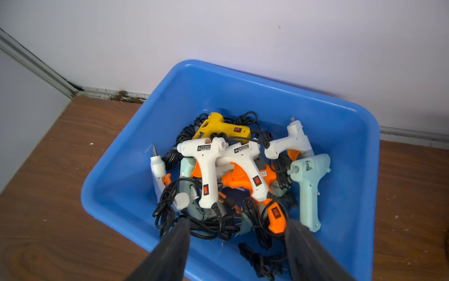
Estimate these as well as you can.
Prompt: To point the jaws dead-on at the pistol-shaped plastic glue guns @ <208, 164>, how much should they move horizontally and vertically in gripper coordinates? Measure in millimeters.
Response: It's 43 millimeters left and 56 millimeters down.

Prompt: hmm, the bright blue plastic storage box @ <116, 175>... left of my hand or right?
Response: Looks like left.

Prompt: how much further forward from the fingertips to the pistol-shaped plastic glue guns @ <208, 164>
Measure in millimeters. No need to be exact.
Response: 148 millimeters.

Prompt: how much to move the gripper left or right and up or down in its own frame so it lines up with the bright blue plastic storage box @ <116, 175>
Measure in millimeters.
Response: You'd move 206 millimeters left and 83 millimeters down.

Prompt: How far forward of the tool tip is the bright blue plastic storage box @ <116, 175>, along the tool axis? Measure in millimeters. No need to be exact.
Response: 156 millimeters ahead.

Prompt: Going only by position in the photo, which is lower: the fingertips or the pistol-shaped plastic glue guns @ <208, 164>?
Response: The fingertips are lower in the photo.

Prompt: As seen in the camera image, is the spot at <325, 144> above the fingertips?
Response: Yes.

